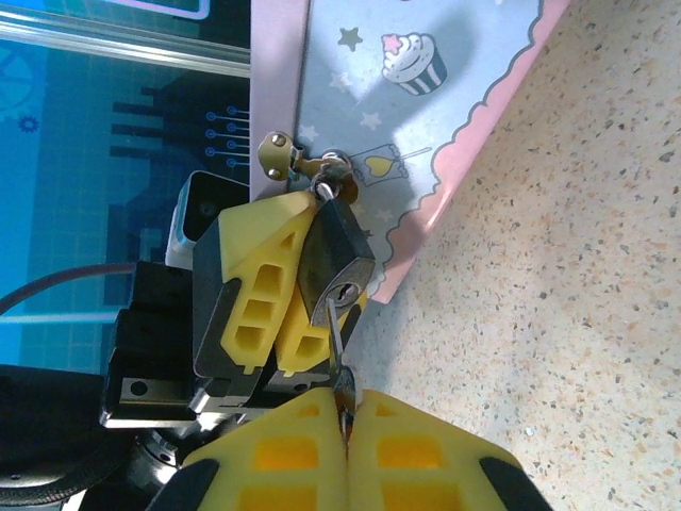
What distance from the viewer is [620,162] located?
0.150m

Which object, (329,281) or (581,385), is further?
(581,385)

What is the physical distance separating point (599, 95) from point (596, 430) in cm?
12.8

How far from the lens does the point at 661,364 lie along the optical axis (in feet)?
0.444

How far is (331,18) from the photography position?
0.110 m

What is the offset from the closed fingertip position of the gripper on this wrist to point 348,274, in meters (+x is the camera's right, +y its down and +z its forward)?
(0.001, -0.030, 0.030)

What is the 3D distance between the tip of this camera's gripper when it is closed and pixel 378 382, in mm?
264

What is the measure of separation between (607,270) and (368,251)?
0.097 meters

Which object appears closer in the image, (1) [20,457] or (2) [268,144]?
(2) [268,144]

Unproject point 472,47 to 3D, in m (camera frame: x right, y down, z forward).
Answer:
(0.034, -0.056, 0.109)

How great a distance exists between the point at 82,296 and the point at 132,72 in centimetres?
42.3

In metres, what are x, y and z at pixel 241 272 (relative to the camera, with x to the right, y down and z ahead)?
(-0.033, 0.004, 0.135)

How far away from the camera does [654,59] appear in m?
0.140

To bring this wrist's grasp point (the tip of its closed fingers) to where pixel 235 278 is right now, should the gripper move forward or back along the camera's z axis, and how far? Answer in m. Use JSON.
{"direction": "forward", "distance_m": 0.042}

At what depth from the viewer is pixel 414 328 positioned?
292 mm

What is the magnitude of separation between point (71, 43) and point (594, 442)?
0.934m

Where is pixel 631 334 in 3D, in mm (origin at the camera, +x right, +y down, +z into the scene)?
(102, 26, 145)

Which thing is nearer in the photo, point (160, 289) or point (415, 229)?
point (415, 229)

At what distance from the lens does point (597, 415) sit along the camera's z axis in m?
0.156

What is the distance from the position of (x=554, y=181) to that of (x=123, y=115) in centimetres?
79.1

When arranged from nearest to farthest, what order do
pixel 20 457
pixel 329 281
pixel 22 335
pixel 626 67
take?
pixel 329 281
pixel 626 67
pixel 20 457
pixel 22 335

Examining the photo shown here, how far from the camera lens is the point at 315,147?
141 mm

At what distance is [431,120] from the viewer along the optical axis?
126 mm

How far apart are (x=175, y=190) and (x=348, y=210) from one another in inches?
27.90

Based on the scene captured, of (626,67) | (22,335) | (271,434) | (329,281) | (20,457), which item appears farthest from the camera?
(22,335)

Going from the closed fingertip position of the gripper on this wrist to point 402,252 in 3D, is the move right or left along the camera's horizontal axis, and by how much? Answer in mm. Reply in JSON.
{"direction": "right", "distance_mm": 23}

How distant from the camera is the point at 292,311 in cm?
15.2
